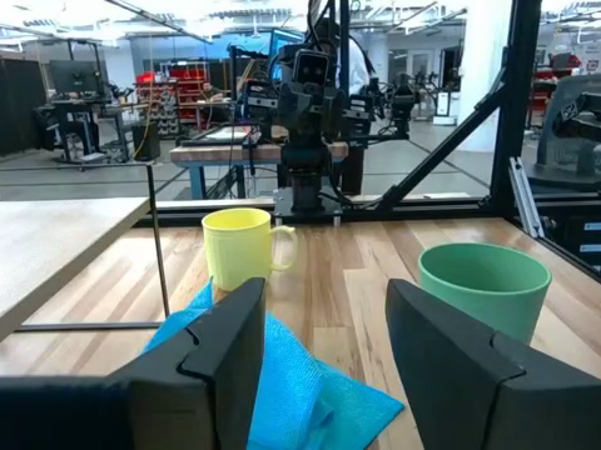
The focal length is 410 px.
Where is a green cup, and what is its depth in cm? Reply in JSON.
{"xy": [483, 276], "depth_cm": 31.8}
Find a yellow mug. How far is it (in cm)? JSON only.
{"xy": [238, 233], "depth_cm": 47.8}
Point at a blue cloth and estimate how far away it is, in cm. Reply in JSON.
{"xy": [319, 411], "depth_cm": 29.2}
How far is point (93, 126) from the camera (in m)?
4.862
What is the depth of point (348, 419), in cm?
30.8
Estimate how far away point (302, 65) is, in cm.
61.0
